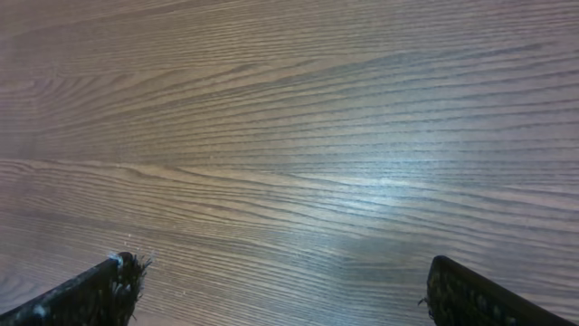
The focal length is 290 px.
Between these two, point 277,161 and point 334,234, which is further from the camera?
point 277,161

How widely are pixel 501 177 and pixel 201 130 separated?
29.3 cm

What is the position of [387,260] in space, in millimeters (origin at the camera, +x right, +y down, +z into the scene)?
(87, 85, 252)

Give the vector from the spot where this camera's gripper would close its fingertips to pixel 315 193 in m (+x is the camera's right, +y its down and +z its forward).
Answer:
(0.027, -0.004, 0.187)

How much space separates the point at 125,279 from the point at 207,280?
0.784 feet

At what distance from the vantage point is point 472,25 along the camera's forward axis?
0.853ft

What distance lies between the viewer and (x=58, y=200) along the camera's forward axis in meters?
0.391

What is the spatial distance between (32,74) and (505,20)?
621mm

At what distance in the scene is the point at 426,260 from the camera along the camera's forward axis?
0.797 feet

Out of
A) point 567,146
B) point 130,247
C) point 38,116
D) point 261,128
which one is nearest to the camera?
point 567,146

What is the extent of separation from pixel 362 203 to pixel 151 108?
0.908ft

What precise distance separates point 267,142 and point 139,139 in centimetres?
17.2

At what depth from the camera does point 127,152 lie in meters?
0.366

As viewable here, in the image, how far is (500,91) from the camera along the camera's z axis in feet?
0.803

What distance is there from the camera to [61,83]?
42.8 centimetres

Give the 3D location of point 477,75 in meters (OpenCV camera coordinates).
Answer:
(0.165, -0.074, 0.252)

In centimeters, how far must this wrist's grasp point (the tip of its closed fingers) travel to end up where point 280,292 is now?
20.3

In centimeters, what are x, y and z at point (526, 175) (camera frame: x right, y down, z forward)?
(19.0, 1.1, 23.0)

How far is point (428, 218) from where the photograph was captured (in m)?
0.247

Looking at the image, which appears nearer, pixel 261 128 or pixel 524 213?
pixel 524 213

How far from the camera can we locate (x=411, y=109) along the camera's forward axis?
0.872ft

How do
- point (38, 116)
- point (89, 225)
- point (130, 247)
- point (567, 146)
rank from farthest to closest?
1. point (38, 116)
2. point (89, 225)
3. point (130, 247)
4. point (567, 146)

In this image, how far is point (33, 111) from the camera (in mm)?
438

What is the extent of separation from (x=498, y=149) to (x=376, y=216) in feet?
0.371

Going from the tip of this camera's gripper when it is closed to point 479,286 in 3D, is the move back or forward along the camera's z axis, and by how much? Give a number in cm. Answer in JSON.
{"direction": "back", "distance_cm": 2.2}

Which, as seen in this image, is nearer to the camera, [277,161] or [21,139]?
[277,161]

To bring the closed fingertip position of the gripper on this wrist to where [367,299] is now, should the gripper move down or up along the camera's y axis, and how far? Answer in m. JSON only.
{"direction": "down", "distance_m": 0.084}
